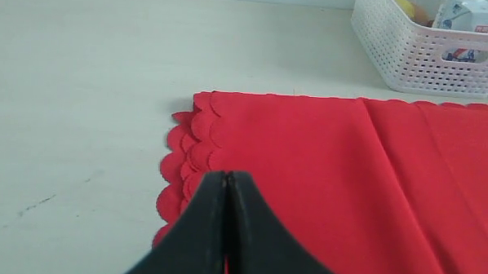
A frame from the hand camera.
* **distance, fingertips to the basket at (423, 55) (millimetres):** 413
